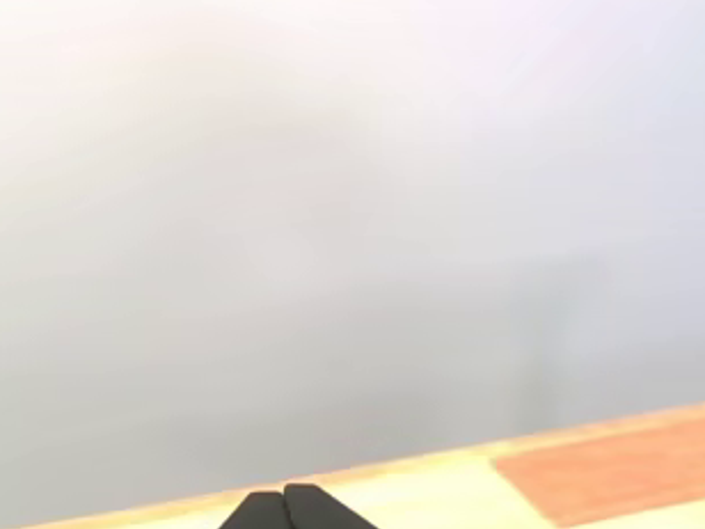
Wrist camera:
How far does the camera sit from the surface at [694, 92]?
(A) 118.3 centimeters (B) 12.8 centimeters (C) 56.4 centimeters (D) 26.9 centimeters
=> A
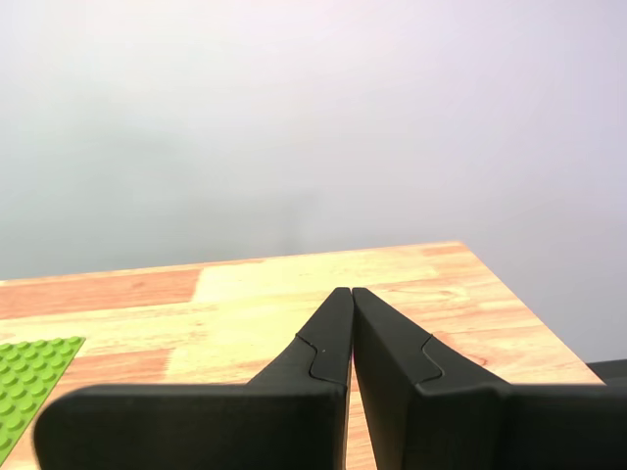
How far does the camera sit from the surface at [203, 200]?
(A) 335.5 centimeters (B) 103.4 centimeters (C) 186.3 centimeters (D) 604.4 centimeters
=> B
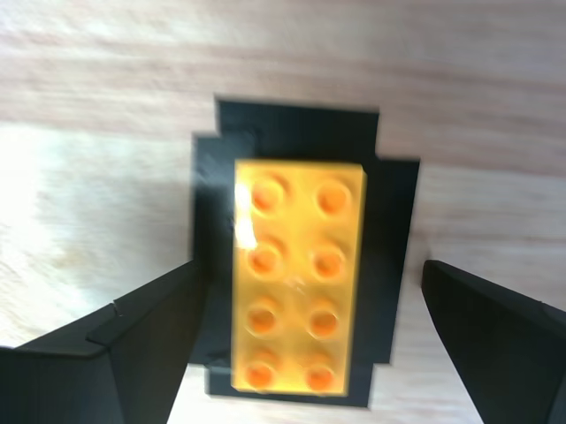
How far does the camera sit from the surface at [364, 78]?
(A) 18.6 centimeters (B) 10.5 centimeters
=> B
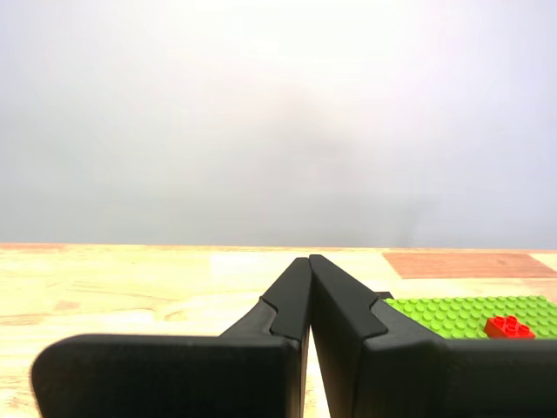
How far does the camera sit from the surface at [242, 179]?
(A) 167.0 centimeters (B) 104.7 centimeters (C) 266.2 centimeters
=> B
